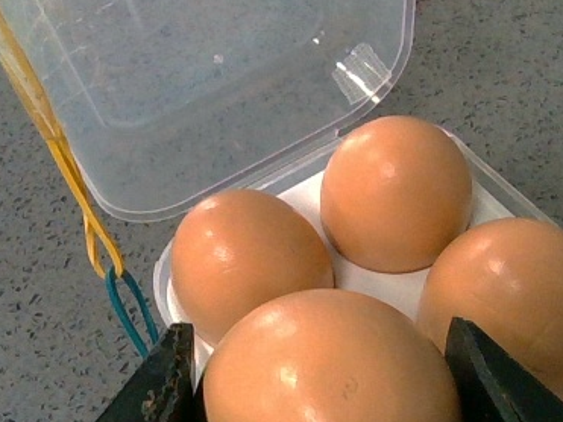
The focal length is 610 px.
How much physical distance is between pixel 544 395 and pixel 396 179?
0.270 feet

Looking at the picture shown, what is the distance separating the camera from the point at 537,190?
219mm

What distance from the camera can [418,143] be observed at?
6.32 inches

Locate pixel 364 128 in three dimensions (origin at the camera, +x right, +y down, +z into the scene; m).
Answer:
(0.023, -0.023, 0.168)

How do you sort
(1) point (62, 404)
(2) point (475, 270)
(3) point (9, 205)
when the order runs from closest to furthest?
1. (2) point (475, 270)
2. (1) point (62, 404)
3. (3) point (9, 205)

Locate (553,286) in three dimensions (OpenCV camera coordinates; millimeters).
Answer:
(57, 16, 129)

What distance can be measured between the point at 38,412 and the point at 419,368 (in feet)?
0.49

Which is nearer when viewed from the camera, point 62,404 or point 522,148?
point 62,404

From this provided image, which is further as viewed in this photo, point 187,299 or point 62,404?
point 62,404

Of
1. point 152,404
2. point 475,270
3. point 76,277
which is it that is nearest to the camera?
point 152,404

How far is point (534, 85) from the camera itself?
0.25 metres

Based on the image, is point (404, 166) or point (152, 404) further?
point (404, 166)

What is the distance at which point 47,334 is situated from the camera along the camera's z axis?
208 mm

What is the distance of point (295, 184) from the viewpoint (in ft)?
0.62

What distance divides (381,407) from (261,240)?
7.2 cm

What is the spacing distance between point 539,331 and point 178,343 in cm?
7.9

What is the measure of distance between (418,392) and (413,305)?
76 millimetres

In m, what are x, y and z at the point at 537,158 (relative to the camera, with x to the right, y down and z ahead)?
(0.096, -0.020, 0.229)

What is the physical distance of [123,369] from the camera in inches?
7.71

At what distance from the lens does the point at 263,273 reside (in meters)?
0.15

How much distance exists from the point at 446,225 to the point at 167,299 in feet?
0.25

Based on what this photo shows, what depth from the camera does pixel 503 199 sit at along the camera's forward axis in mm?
171

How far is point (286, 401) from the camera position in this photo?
0.08m
